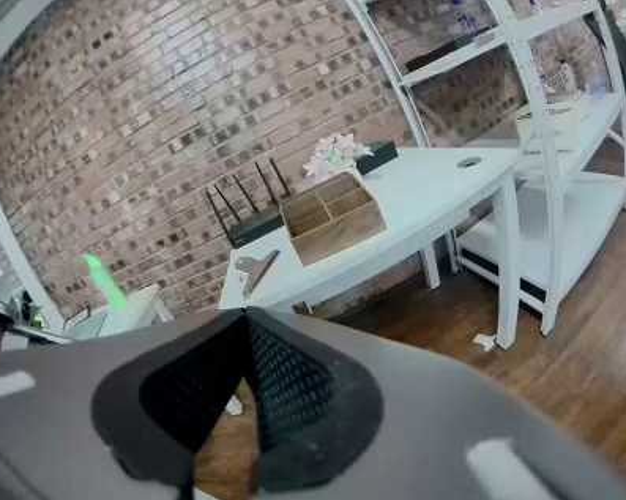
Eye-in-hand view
the spot at <76, 98> range from camera ... 0.601 meters.
the spot at <71, 49> depth ... 0.487 meters.
estimated depth of the spot at <426, 317> ... 1.134 meters.
further back: the spot at <313, 10> or the spot at <41, 278> ... The spot at <41, 278>.
the spot at <70, 117> ↔ the spot at <313, 10> distance ... 1.266 meters.
farther from lens, the spot at <70, 117> or the spot at <52, 208> ... The spot at <52, 208>.
